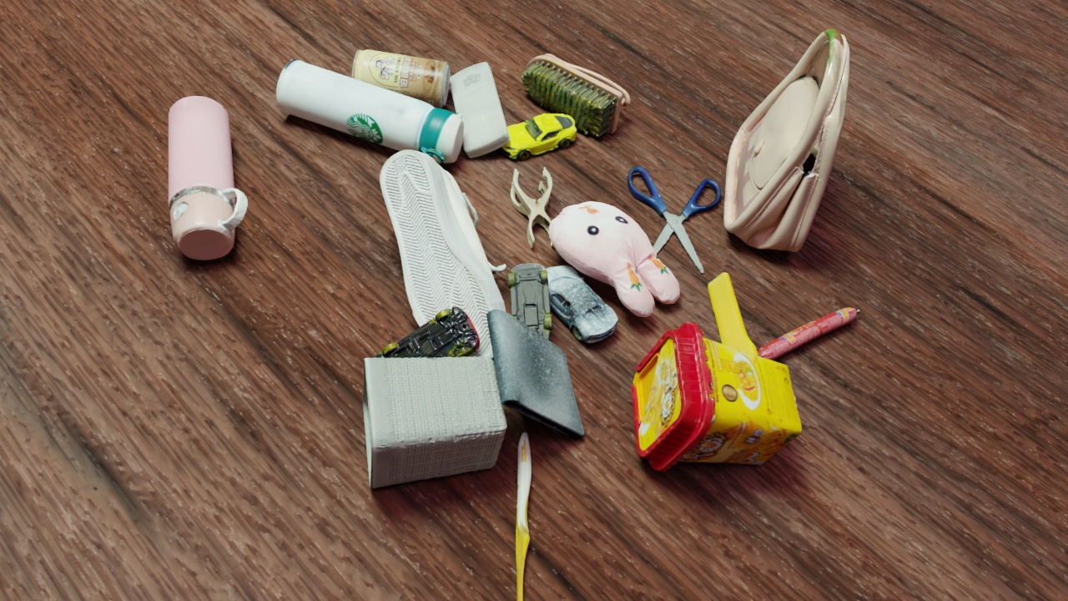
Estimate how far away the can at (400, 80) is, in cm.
97.2
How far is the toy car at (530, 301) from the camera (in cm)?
78.3
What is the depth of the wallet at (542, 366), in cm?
70.9
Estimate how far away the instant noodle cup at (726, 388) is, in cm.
70.9
